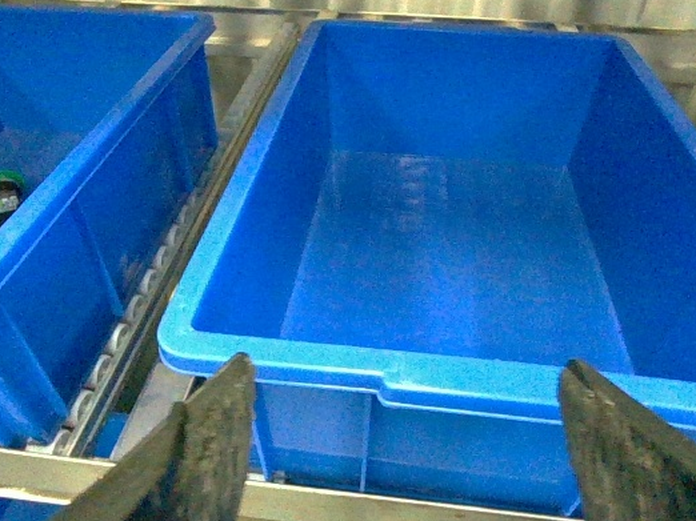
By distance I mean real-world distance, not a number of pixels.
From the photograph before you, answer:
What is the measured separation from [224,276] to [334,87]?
410 millimetres

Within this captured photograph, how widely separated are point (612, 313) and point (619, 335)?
0.090 feet

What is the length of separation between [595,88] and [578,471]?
0.64m

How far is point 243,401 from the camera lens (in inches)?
3.65

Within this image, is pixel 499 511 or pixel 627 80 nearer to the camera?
pixel 499 511

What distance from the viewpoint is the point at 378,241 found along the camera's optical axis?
58.8cm

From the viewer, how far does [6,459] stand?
36.6cm

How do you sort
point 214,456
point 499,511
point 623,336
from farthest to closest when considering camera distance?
point 623,336, point 499,511, point 214,456

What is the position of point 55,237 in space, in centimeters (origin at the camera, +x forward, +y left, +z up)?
(36.6, 20.2, 1.6)

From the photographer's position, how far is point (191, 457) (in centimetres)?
7.4

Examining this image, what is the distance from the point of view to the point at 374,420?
29.7 cm

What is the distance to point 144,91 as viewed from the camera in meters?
0.47

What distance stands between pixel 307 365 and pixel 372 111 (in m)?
0.49

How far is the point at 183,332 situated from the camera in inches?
10.76

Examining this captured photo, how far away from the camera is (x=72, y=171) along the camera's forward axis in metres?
0.38

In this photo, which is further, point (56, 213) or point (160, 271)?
point (160, 271)

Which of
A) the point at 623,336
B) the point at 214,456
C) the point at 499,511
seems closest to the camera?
the point at 214,456

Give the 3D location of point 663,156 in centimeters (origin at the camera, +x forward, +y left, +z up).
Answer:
(44.6, -26.7, 8.8)

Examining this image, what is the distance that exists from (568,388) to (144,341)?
0.42m

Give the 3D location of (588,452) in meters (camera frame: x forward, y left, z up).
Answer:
(0.087, -0.040, -0.032)

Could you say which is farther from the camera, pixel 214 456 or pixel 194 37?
pixel 194 37

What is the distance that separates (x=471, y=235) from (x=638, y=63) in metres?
0.24

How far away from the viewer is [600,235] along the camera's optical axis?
1.843 ft
